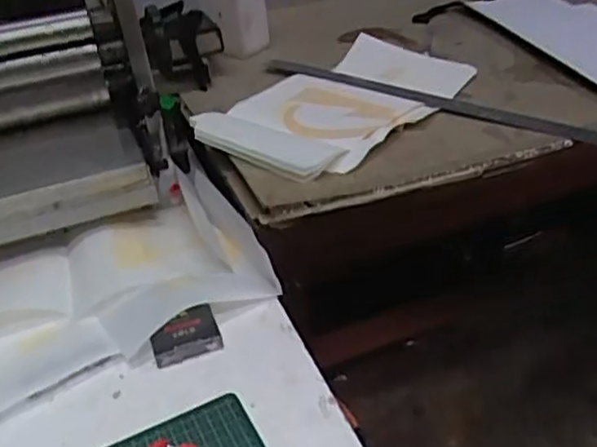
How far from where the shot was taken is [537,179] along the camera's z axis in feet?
2.284

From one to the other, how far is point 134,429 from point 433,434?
853 mm

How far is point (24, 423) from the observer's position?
534mm

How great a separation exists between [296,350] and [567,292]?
2.990 feet

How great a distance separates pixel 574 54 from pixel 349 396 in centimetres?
77.3

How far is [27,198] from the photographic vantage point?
67.4 cm

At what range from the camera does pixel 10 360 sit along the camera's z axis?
0.602 m

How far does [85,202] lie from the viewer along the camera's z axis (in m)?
0.693

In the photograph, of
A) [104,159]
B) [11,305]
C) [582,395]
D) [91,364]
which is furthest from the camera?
[582,395]

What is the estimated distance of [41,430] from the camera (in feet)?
1.729

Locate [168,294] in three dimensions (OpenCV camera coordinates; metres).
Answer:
(-0.125, 0.068, 0.615)

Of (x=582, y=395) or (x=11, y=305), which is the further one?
(x=582, y=395)

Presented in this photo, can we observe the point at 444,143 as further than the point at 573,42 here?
No

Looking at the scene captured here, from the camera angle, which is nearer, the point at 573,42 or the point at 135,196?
the point at 135,196

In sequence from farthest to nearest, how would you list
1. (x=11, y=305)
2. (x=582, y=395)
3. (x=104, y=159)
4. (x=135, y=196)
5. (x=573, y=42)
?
1. (x=582, y=395)
2. (x=573, y=42)
3. (x=104, y=159)
4. (x=135, y=196)
5. (x=11, y=305)

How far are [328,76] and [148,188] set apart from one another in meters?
0.312

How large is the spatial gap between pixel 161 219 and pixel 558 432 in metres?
0.921

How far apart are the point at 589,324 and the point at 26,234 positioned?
3.599 ft

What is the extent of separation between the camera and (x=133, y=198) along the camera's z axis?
71.4 centimetres

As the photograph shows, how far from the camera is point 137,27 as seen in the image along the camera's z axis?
74.0 centimetres

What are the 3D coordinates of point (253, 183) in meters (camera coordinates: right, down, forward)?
(-0.044, -0.039, 0.621)

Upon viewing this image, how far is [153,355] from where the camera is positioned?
1.863 ft

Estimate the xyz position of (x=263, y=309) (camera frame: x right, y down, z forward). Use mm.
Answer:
(-34, 82, 612)
